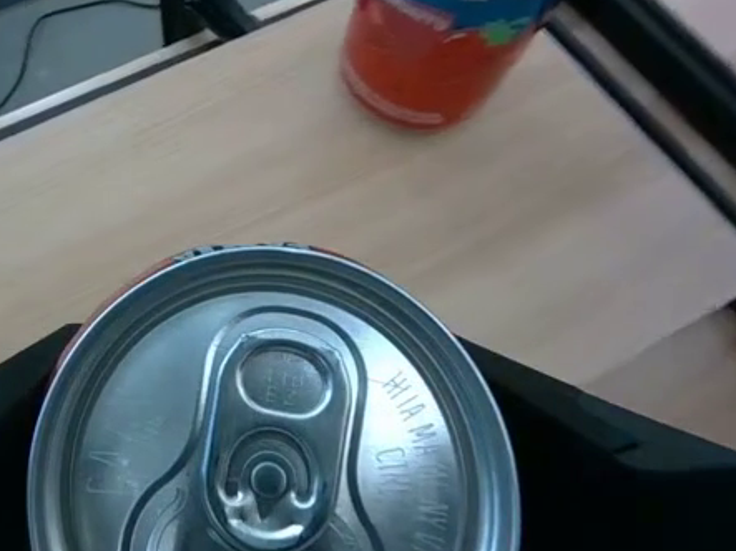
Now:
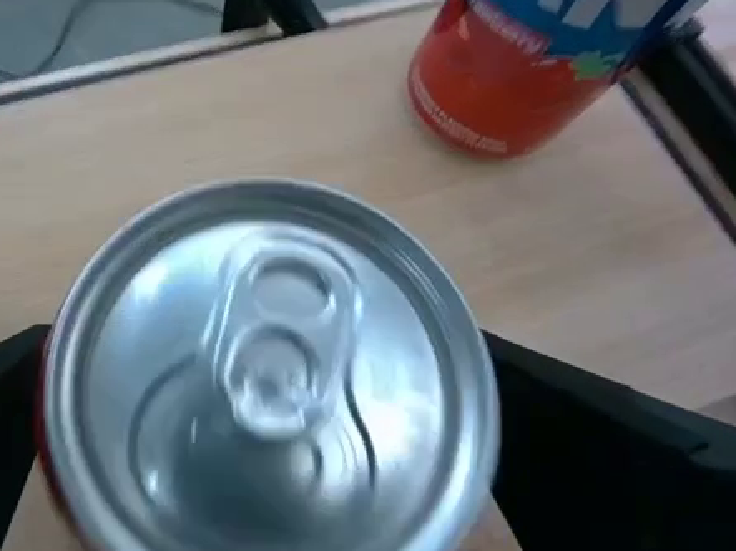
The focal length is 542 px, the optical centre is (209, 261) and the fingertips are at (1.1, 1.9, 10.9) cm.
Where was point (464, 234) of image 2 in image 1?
[416, 208]
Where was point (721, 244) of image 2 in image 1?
[665, 173]
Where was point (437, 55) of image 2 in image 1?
[359, 41]
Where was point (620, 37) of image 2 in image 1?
[519, 2]
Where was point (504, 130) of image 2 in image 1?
[434, 103]
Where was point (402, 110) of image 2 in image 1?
[340, 95]
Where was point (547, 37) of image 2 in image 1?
[451, 14]
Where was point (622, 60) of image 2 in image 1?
[528, 21]
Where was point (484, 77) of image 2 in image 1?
[404, 57]
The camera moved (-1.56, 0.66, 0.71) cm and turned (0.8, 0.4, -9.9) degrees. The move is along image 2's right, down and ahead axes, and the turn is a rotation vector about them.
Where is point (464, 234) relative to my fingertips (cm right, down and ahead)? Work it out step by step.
In image 1: (416, 208)
Lens distortion: small
With the camera's turn undone = (416, 208) rotated by (-0.8, -0.4, 9.9) degrees = (417, 252)
Disparity in x = 417 - 464 = -47 px
Pixels from centre = 417 - 209 = 208 px
Depth = (focal length * move right - pixels from centre * move ahead) / disparity = (542 * (-1.56) - 208 * 0.71) / (-47) = (-845.52 - 147.68) / (-47) = -993.2 / (-47) = 21.1 cm
Right of the camera = (x - centre x) * depth / focal length = (464 - 209) * 21.1 / 542 = 9.9 cm
Down from the camera = (y - centre y) * depth / focal length = (234 - 261) * 21.1 / 542 = -1.1 cm
Offset = (right, down, depth) - fingertips = (9.9, -1.1, 21.1) - (1.1, 1.9, 10.9) = (8.8, -3.0, 10.2) cm
If I closed now, would that point be between the fingertips? no
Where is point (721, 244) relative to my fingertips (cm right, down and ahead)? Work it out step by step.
In image 1: (665, 173)
Lens distortion: small
With the camera's turn undone = (665, 173) rotated by (-0.8, -0.4, 9.9) degrees = (666, 260)
Disparity in x = 666 - 721 = -55 px
Pixels from centre = 666 - 209 = 457 px
Depth = (focal length * move right - pixels from centre * move ahead) / disparity = (542 * (-1.56) - 457 * 0.71) / (-55) = (-845.52 - 324.47) / (-55) = -1169.99 / (-55) = 21.3 cm
Right of the camera ~ 20.4 cm
Down from the camera ~ -0.6 cm
Offset = (right, down, depth) - fingertips = (20.4, -0.6, 21.3) - (1.1, 1.9, 10.9) = (19.3, -2.5, 10.4) cm
If I closed now, would that point be between the fingertips? no
